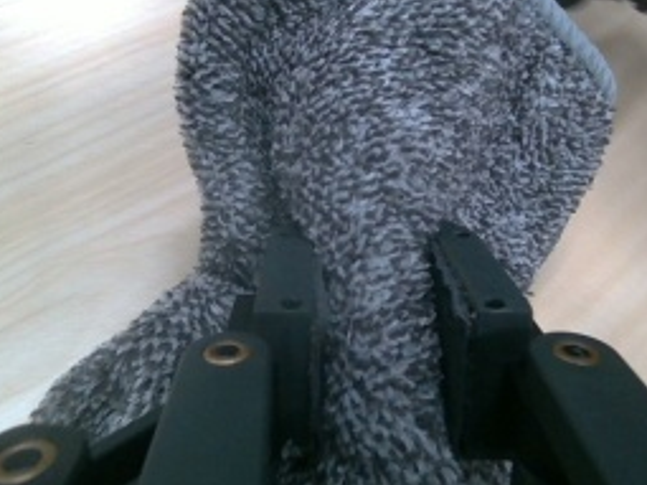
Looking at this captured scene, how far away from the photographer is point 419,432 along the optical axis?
0.08 metres

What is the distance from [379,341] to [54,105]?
14.8 cm

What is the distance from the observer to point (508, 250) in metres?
0.10

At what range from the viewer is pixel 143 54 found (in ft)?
0.63

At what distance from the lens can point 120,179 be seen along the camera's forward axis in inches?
6.73

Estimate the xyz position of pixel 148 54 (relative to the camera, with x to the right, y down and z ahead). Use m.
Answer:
(-0.062, -0.067, 0.194)

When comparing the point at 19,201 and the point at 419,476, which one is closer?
the point at 419,476

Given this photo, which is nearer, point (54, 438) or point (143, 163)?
point (54, 438)

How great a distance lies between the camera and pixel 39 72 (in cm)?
18.1

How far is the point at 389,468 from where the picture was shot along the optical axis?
7.5 centimetres

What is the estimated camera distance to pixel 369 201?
3.32 inches

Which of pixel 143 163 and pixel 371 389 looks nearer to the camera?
pixel 371 389

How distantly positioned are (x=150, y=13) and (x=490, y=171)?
6.29 inches

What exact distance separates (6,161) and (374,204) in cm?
13.3

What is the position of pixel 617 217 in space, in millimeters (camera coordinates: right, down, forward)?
(111, -10, 208)

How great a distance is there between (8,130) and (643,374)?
218 millimetres

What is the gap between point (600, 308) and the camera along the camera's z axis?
0.19 meters
